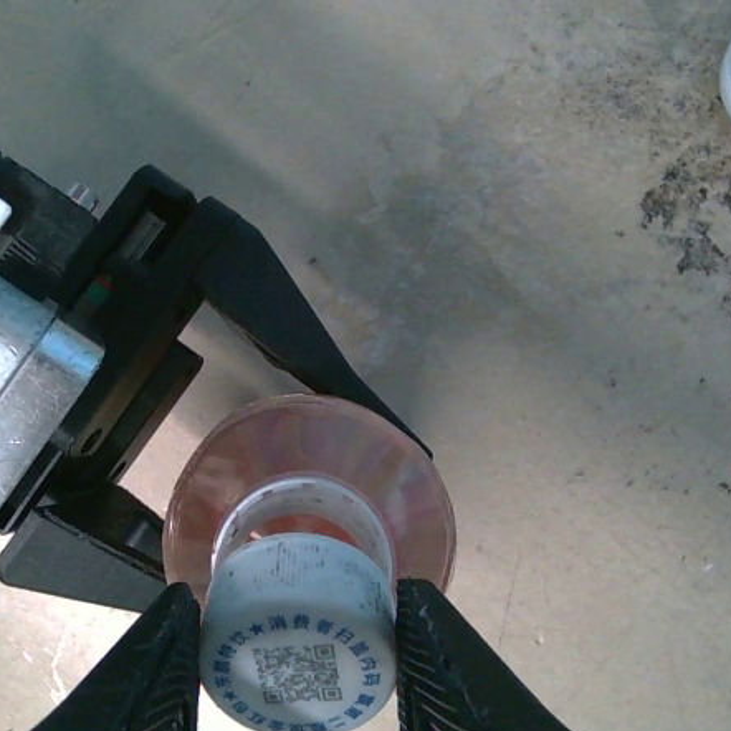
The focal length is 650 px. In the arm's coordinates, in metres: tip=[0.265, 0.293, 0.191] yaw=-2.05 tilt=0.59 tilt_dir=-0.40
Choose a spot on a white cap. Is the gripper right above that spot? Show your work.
White cap: pixel (298, 629)
Spot straight below the gripper: (299, 614)
Gap right in the image ≈ 0.000 m
Gap up in the image ≈ -0.001 m
Image right, in the arm's axes = (cos(yaw), sin(yaw)) = (cos(-2.05), sin(-2.05)) = (-0.461, -0.887)
Image up, in the arm's axes = (-sin(yaw), cos(yaw)) = (0.887, -0.461)
Move = gap right × image right + gap up × image up = 0.000 × (-0.461, -0.887) + (-0.001) × (0.887, -0.461) = (-0.001, 0.000) m
New position = tip + move = (0.265, 0.293) + (-0.001, 0.000) = (0.264, 0.293) m
Length of the move = √((-0.001)² + 0.000²) = 0.001 m
Lined up (within 0.02 m)? 0.001 < 0.02, so yes
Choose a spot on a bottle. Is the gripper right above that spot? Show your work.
Bottle: pixel (306, 505)
Spot straight below the gripper: (299, 614)
Gap right in the image ≈ 0.001 m
Gap up in the image ≈ 0.015 m
Image right, in the arm's axes = (cos(yaw), sin(yaw)) = (cos(-2.05), sin(-2.05)) = (-0.461, -0.887)
Image up, in the arm's axes = (-sin(yaw), cos(yaw)) = (0.887, -0.461)
Move = gap right × image right + gap up × image up = 0.001 × (-0.461, -0.887) + 0.015 × (0.887, -0.461) = (0.013, -0.008) m
New position = tip + move = (0.265, 0.293) + (0.013, -0.008) = (0.278, 0.285) m
Length of the move = √(0.013² + (-0.008)²) = 0.015 m
Lined up (within 0.02 m)? 0.015 < 0.02, so yes
